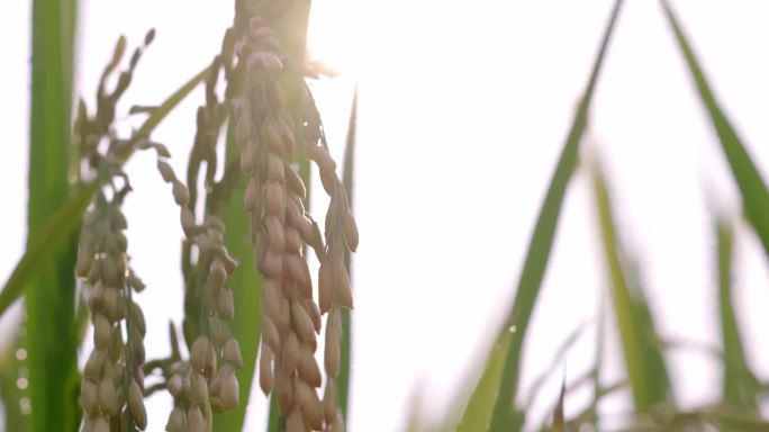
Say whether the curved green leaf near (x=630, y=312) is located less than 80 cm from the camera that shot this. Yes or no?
yes
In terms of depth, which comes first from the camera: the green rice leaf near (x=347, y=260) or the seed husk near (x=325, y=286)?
The seed husk, I think.
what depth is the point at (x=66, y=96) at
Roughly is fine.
The depth is 29 cm.
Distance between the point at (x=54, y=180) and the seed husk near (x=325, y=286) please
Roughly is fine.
Just about 8 cm.
